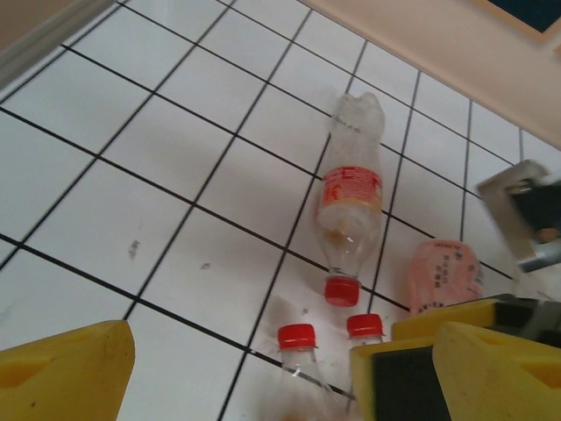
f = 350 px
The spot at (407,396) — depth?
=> I'd say 13.5 centimetres.
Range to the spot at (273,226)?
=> I'd say 34.9 centimetres.
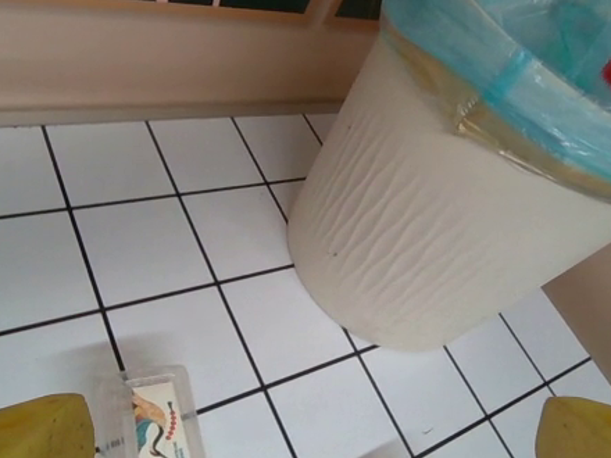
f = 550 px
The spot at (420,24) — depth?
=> I'd say 33.1 centimetres.
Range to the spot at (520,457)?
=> I'd say 50.4 centimetres.
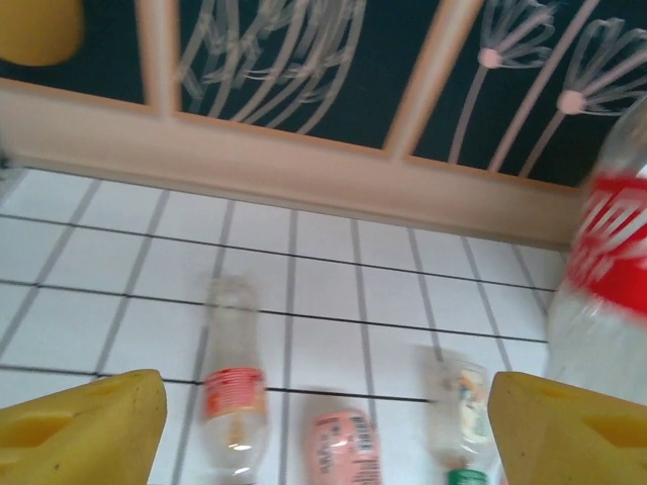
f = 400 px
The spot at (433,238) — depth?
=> I'd say 67.8 centimetres.
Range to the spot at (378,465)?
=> I'd say 36.0 centimetres.
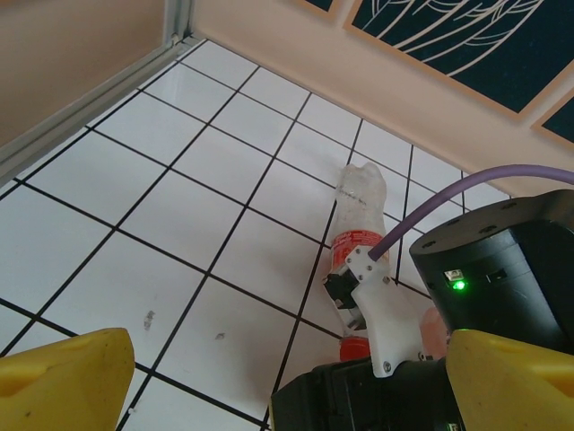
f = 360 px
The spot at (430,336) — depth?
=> I'd say 33.8 centimetres.
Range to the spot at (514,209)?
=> I'd say 14.9 centimetres.
